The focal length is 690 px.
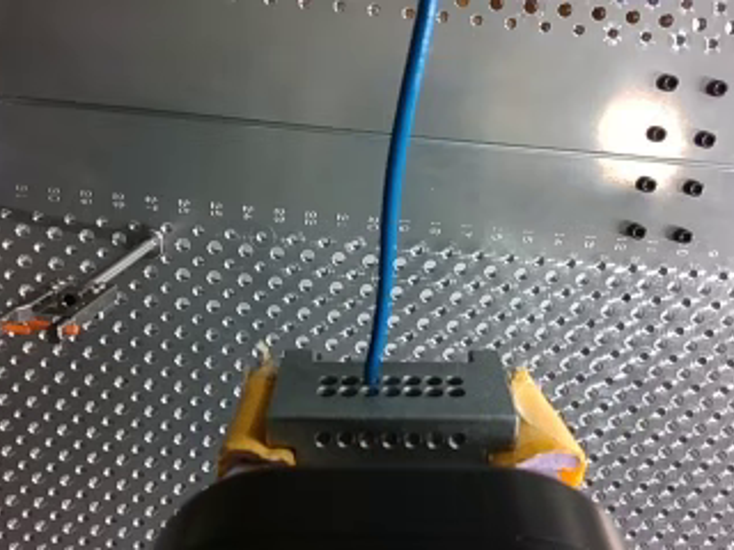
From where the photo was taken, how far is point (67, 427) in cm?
48.7

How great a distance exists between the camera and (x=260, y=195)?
43.7cm

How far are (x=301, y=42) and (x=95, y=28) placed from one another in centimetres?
12.0

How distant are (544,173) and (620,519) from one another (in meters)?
0.264

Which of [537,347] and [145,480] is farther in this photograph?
[145,480]

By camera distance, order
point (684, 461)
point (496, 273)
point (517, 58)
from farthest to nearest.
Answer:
point (684, 461) → point (496, 273) → point (517, 58)

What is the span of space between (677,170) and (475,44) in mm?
148

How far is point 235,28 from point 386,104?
98 mm

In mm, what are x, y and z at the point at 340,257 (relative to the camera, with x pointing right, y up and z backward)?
(-17, 11, -448)

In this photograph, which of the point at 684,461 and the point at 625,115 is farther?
the point at 684,461

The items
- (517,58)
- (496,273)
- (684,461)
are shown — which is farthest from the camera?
(684,461)

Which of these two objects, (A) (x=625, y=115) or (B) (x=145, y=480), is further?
(B) (x=145, y=480)

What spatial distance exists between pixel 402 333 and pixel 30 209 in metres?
0.249

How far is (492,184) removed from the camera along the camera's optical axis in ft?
1.419

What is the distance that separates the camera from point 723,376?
467mm

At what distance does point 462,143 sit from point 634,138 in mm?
105

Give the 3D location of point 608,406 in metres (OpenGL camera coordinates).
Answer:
(0.168, -0.091, -0.474)

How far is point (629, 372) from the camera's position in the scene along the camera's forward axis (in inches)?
18.43

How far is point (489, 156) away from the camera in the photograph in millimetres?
428

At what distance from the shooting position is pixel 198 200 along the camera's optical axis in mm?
438

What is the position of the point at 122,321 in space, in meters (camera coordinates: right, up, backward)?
(-0.161, -0.031, -0.461)

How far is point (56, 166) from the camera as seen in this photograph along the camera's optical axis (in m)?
0.433

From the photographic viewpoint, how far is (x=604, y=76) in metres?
0.414
